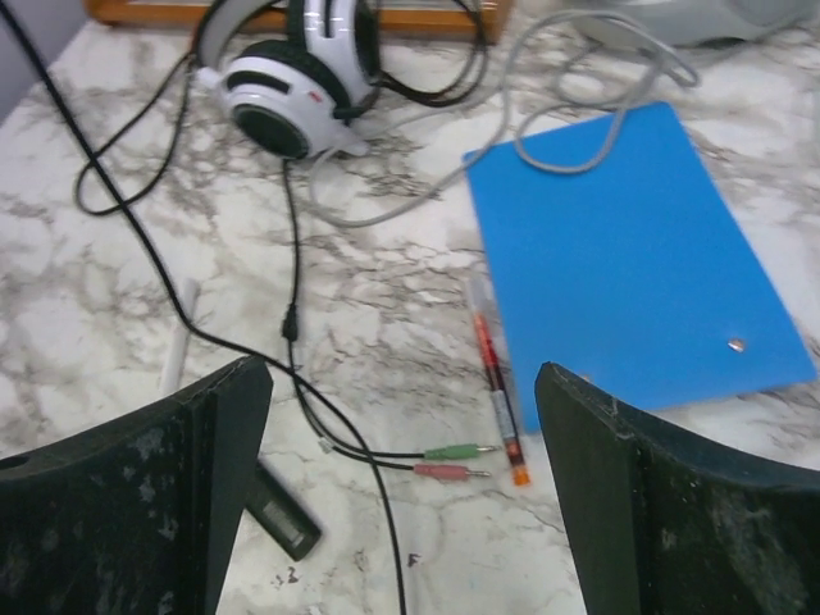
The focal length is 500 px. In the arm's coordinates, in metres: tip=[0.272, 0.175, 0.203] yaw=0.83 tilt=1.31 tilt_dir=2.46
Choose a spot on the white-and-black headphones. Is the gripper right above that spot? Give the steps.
White-and-black headphones: pixel (295, 90)
Going straight down, the gripper lands at: (475, 464)
Gap right in the image ≈ -0.103 m
Gap up in the image ≈ 0.255 m
Image right, in the arm's axes = (cos(yaw), sin(yaw)) = (cos(0.83), sin(0.83)) = (0.675, 0.738)
Image up, in the arm's axes = (-sin(yaw), cos(yaw)) = (-0.738, 0.675)
Move = gap right × image right + gap up × image up = -0.103 × (0.675, 0.738) + 0.255 × (-0.738, 0.675) = (-0.258, 0.096) m
New position = tip + move = (0.272, 0.175) + (-0.258, 0.096) = (0.014, 0.271) m
Distance to move = √((-0.258)² + 0.096²) = 0.275 m
Lined up (within 0.02 m)? 0.275 ≥ 0.02, so no
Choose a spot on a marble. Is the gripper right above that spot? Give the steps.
Marble: pixel (404, 372)
Going straight down, the gripper lands at: (475, 464)
Gap right in the image ≈ -0.045 m
Gap up in the image ≈ 0.064 m
Image right, in the arm's axes = (cos(yaw), sin(yaw)) = (cos(0.83), sin(0.83)) = (0.675, 0.738)
Image up, in the arm's axes = (-sin(yaw), cos(yaw)) = (-0.738, 0.675)
Move = gap right × image right + gap up × image up = -0.045 × (0.675, 0.738) + 0.064 × (-0.738, 0.675) = (-0.078, 0.010) m
New position = tip + move = (0.272, 0.175) + (-0.078, 0.010) = (0.194, 0.185) m
Distance to move = √((-0.078)² + 0.010²) = 0.079 m
Lined up (within 0.02 m)? 0.079 ≥ 0.02, so no
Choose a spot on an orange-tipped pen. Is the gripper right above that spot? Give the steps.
Orange-tipped pen: pixel (493, 372)
Going straight down, the gripper lands at: (475, 464)
Gap right in the image ≈ 0.017 m
Gap up in the image ≈ 0.056 m
Image right, in the arm's axes = (cos(yaw), sin(yaw)) = (cos(0.83), sin(0.83)) = (0.675, 0.738)
Image up, in the arm's axes = (-sin(yaw), cos(yaw)) = (-0.738, 0.675)
Move = gap right × image right + gap up × image up = 0.017 × (0.675, 0.738) + 0.056 × (-0.738, 0.675) = (-0.030, 0.050) m
New position = tip + move = (0.272, 0.175) + (-0.030, 0.050) = (0.242, 0.225) m
Distance to move = √((-0.030)² + 0.050²) = 0.058 m
Lined up (within 0.02 m)? 0.058 ≥ 0.02, so no
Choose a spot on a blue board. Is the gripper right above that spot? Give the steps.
Blue board: pixel (628, 244)
Going straight down, the gripper lands at: (475, 464)
Gap right in the image ≈ 0.113 m
Gap up in the image ≈ 0.134 m
Image right, in the arm's axes = (cos(yaw), sin(yaw)) = (cos(0.83), sin(0.83)) = (0.675, 0.738)
Image up, in the arm's axes = (-sin(yaw), cos(yaw)) = (-0.738, 0.675)
Move = gap right × image right + gap up × image up = 0.113 × (0.675, 0.738) + 0.134 × (-0.738, 0.675) = (-0.023, 0.174) m
New position = tip + move = (0.272, 0.175) + (-0.023, 0.174) = (0.249, 0.349) m
Distance to move = √((-0.023)² + 0.174²) = 0.176 m
Lined up (within 0.02 m)? 0.176 ≥ 0.02, so no
